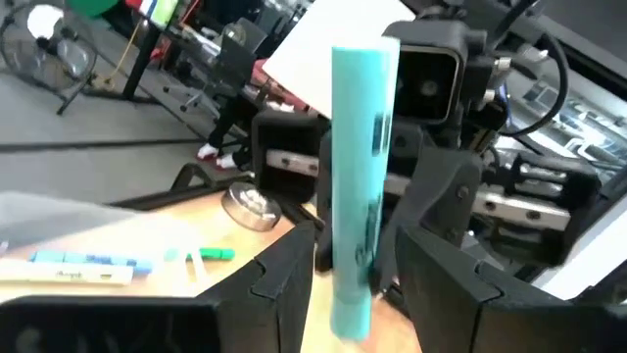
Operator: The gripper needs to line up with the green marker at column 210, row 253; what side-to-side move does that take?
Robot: 17.8 cm left.
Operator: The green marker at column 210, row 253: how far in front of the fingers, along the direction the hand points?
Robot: 33.1 cm.
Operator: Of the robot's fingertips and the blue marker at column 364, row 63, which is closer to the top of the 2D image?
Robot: The blue marker at column 364, row 63.
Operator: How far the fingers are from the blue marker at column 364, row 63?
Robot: 5.6 cm.
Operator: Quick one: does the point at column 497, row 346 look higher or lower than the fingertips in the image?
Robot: Lower.
